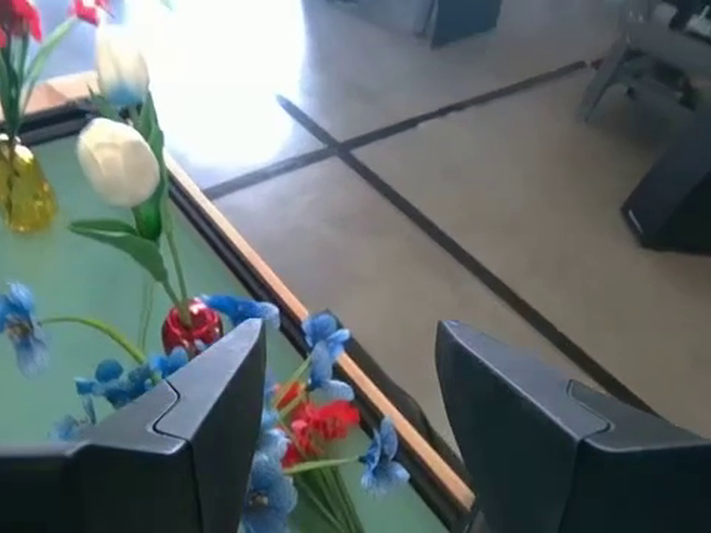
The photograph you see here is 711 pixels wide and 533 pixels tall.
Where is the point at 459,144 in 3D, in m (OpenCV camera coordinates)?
(0.504, -0.596, 2.386)

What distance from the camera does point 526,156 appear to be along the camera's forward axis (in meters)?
2.401

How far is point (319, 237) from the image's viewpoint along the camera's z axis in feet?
5.960

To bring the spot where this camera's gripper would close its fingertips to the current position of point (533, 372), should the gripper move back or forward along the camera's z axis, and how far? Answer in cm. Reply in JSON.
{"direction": "back", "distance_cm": 3.0}

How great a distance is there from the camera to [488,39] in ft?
10.752

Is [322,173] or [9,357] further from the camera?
[322,173]

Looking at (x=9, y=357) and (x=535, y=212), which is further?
(x=535, y=212)

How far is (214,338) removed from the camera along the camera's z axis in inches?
14.84

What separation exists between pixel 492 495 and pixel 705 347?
2.095 metres

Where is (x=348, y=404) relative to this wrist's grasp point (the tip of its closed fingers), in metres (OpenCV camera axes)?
(-0.009, 0.117, 0.362)

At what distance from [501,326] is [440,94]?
1.530 meters

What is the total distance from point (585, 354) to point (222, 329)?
5.128 ft

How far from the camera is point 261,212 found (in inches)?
73.15

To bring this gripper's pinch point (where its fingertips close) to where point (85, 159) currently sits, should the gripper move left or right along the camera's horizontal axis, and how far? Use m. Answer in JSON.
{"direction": "left", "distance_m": 0.119}

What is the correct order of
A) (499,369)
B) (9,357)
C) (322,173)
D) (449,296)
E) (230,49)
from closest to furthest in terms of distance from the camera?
(499,369)
(9,357)
(449,296)
(322,173)
(230,49)

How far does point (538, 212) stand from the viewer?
2.125 metres

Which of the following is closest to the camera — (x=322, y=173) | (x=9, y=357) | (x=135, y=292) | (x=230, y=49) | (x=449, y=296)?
(x=9, y=357)

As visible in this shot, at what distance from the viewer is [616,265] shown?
198.4 cm

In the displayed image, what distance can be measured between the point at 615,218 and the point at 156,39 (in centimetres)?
255.1

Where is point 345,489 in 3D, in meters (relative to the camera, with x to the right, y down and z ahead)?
(-0.009, 0.196, 0.424)

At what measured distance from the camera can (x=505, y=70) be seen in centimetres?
300.8

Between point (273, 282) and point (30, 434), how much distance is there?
28.1 centimetres

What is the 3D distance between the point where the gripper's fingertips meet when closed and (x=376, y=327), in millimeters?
1494

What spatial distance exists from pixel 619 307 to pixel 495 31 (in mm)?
2342

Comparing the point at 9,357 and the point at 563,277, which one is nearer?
the point at 9,357

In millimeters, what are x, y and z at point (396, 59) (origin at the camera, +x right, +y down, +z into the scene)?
(238, -1231, 2876)

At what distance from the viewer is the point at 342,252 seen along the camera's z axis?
5.873 feet
